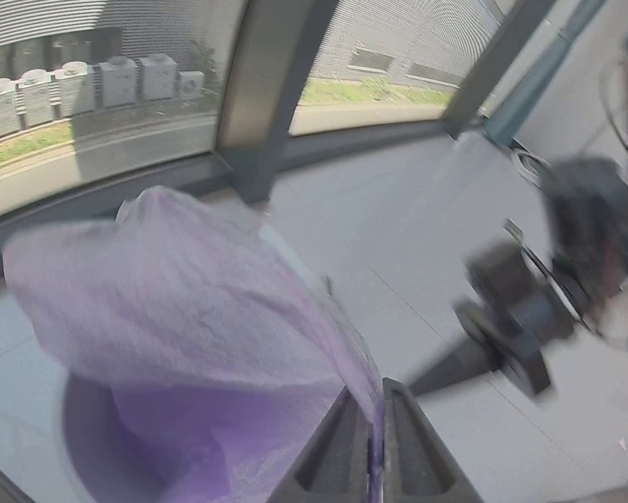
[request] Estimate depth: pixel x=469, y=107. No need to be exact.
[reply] From the lens, pixel x=469, y=107 is about 1.4 m away.
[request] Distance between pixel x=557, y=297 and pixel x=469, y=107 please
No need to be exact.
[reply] The vector from pixel x=557, y=297 to pixel x=469, y=107 has a length of 1.7 m.
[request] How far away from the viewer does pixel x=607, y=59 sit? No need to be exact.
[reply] Looking through the camera, pixel x=607, y=59 is about 1.3 m away.
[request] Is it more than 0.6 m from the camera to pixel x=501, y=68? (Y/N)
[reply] Y
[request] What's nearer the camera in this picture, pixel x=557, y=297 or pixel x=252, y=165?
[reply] Of pixel x=557, y=297 and pixel x=252, y=165, the one in front from the camera's view is pixel x=557, y=297.
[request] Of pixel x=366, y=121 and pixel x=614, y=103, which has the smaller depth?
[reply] Looking at pixel x=366, y=121 and pixel x=614, y=103, the camera sits closer to pixel x=366, y=121.
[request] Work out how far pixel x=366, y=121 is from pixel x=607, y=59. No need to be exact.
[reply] Pixel x=366, y=121 and pixel x=607, y=59 are 2.3 m apart.
